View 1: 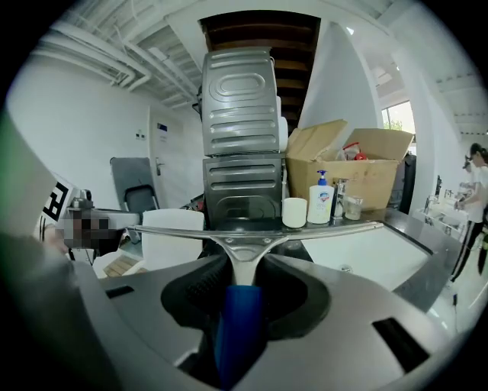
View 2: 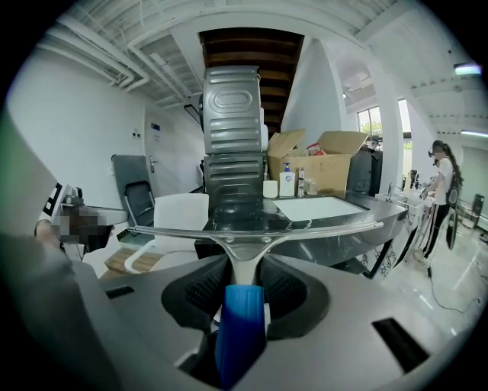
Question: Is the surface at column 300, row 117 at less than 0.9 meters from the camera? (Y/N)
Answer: N

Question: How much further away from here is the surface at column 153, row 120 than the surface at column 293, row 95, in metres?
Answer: approximately 0.248 meters

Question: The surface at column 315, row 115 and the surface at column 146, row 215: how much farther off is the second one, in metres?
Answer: approximately 0.300 meters

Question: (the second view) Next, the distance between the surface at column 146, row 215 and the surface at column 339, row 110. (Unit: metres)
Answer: approximately 2.859 meters

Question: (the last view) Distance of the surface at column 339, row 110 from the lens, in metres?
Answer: approximately 0.806 meters

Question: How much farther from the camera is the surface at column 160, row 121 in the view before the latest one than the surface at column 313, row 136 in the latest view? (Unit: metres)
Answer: 0.443 meters

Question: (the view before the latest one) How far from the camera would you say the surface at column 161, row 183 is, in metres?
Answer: approximately 1.951 meters

